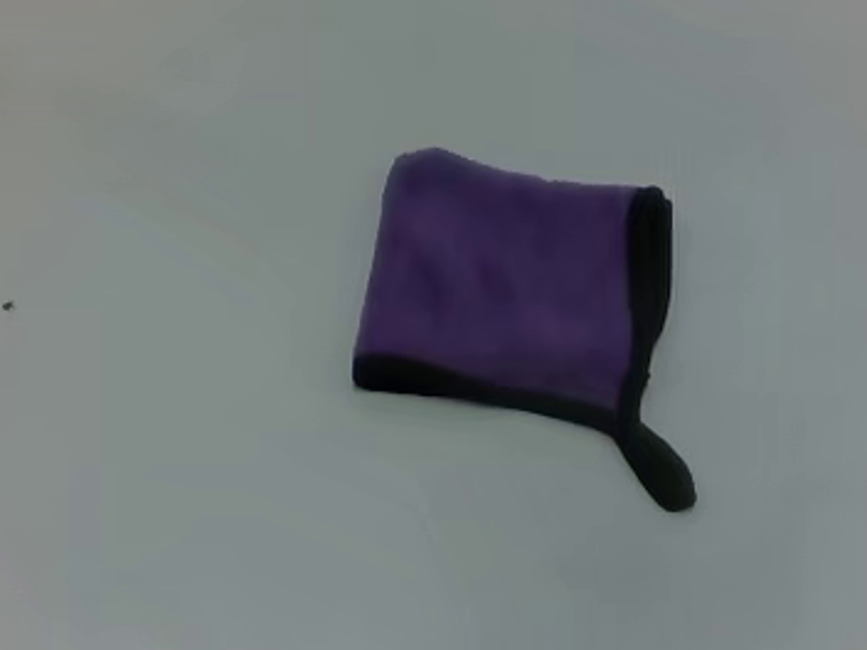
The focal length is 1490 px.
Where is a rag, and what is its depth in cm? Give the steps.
Position in the image: (503, 289)
Edge pixels: (366, 296), (654, 348)
Size in the image = √((654 − 366)² + (348 − 296)²) = 293 px
Physical size ≈ 11.2 cm
Depth = focal length × physical size / size in the image = 1490 × 11.2 / 293 = 57.0 cm
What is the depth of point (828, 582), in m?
0.526
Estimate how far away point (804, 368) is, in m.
0.579
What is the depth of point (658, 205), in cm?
60.2
